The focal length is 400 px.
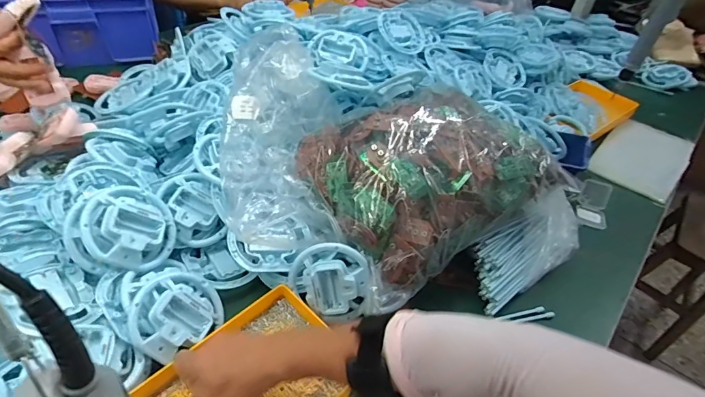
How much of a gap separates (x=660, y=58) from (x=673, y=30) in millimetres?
135

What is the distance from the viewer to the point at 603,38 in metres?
1.045

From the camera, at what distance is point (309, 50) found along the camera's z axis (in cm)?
67.5

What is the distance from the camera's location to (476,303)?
0.549 metres

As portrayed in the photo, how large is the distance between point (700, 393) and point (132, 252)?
0.508 m

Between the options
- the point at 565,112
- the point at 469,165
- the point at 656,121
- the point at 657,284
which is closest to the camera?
the point at 469,165

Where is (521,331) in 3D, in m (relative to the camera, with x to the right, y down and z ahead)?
(0.132, 0.103, 0.314)

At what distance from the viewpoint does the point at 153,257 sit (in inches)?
19.74

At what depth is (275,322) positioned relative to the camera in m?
0.494

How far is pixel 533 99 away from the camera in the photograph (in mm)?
840

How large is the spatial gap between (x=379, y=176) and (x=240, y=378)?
0.270 meters

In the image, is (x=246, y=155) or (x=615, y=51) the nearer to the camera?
(x=246, y=155)

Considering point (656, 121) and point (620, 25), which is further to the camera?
point (620, 25)

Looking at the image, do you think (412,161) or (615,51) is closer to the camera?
(412,161)

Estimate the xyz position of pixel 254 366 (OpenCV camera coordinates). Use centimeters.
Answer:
(-8.7, 15.0, 36.1)

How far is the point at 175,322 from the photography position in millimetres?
446

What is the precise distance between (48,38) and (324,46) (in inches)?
23.94

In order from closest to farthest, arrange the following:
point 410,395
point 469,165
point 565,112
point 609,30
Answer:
1. point 410,395
2. point 469,165
3. point 565,112
4. point 609,30

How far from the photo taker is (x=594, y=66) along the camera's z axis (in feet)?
3.277

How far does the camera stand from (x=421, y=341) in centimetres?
32.9

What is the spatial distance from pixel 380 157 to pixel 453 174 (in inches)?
3.74

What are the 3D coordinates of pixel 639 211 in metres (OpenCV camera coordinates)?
(0.496, 0.022, 0.698)

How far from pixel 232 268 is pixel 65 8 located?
2.317 feet
